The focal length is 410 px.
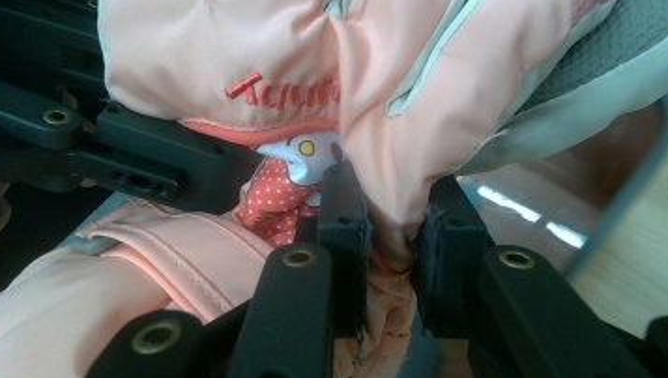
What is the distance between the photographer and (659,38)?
0.249ft

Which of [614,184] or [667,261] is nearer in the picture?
[667,261]

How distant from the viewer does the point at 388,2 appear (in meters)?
0.08

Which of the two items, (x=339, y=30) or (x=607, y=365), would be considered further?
(x=339, y=30)

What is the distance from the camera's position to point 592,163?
250 mm

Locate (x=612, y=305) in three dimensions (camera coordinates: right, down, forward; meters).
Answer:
(0.148, 0.062, 0.213)

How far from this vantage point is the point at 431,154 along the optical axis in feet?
0.26

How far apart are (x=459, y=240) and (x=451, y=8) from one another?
44 mm

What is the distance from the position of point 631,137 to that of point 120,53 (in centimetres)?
28.2

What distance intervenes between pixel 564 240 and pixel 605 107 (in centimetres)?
17.8

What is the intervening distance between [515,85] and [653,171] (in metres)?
0.22

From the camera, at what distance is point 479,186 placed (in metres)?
0.27

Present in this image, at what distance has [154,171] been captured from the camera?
8.6cm

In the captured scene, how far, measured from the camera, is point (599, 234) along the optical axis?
23.0 centimetres

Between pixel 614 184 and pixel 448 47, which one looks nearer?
pixel 448 47

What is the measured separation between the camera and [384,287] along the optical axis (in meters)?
0.09

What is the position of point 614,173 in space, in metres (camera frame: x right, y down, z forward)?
(0.171, -0.010, 0.242)

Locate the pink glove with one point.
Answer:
(322,57)
